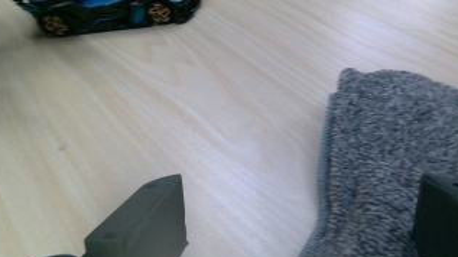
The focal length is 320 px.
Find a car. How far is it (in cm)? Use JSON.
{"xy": [65, 18], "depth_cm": 26.3}
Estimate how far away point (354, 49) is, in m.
0.244
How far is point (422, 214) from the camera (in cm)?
9.8
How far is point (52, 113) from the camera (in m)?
0.223
